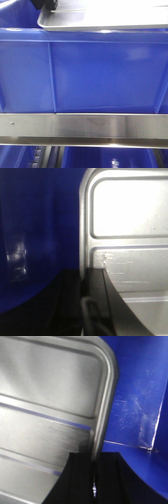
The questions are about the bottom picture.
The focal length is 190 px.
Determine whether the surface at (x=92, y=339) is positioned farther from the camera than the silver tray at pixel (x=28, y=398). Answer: no
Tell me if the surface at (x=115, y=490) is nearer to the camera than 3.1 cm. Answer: no
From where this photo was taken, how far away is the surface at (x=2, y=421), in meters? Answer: The surface at (x=2, y=421) sits about 0.129 m away.
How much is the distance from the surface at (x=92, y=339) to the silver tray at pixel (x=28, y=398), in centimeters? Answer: Approximately 5.6 cm.
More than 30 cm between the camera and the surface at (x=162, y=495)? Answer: no
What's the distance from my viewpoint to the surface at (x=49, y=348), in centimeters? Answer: About 11.4 cm from the camera.
